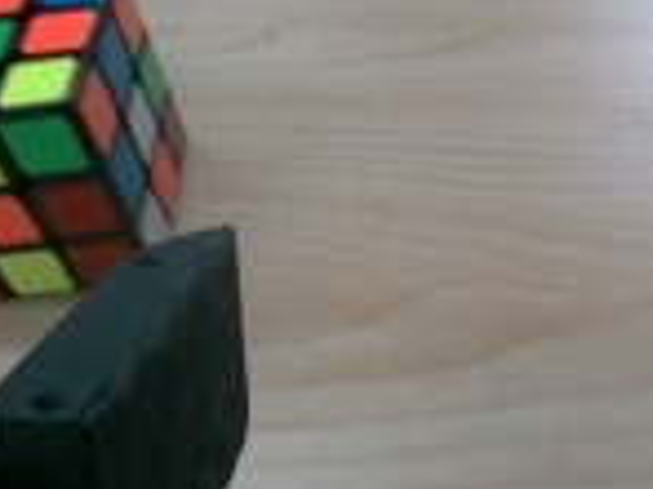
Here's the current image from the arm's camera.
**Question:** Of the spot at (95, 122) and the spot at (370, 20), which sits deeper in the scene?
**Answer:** The spot at (370, 20)

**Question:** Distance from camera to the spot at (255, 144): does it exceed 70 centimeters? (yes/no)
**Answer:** No

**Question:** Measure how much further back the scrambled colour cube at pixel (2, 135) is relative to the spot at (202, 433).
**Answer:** Approx. 12 centimeters

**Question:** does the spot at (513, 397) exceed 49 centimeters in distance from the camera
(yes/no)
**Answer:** No

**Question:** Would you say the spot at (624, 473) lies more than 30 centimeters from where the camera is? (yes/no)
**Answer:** No

